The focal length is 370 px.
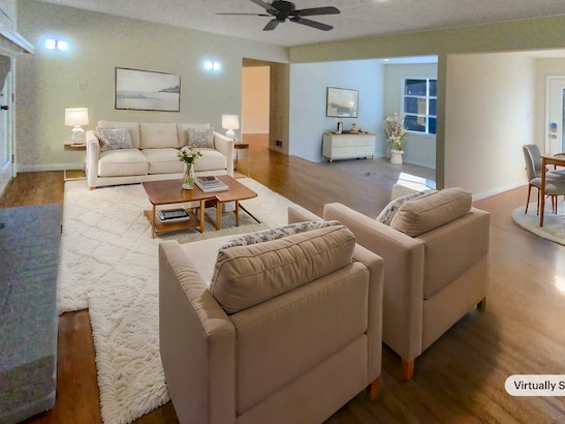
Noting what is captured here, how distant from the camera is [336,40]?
22.1ft

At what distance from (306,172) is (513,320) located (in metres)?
5.15

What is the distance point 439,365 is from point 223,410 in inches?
53.5

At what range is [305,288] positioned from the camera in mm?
1437

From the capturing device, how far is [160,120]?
23.1ft

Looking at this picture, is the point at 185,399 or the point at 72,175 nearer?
the point at 185,399

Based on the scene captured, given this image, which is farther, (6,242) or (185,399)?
(6,242)

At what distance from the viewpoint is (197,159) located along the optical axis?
5.89 m

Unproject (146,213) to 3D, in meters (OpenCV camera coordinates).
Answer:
(-1.55, 0.02, 4.25)

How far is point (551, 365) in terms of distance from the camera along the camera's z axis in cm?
203

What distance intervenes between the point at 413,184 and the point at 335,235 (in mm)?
5534

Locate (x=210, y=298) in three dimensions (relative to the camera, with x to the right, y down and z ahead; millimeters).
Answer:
(-259, 310, 1340)

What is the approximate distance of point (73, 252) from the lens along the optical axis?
10.8 feet

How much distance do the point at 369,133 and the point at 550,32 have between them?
19.4 ft

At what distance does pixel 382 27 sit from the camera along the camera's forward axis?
5287mm

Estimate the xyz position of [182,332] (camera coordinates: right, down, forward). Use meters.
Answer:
(-0.38, 0.46, 1.44)

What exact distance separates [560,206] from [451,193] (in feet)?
13.8

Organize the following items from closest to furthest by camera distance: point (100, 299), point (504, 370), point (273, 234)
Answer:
1. point (273, 234)
2. point (504, 370)
3. point (100, 299)

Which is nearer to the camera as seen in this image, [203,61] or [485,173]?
[485,173]

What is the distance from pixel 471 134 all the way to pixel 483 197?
1110mm

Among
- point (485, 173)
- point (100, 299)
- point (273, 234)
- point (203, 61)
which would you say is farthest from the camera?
point (203, 61)

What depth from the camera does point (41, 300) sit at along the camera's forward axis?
209 cm

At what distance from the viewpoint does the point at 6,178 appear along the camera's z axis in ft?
17.5
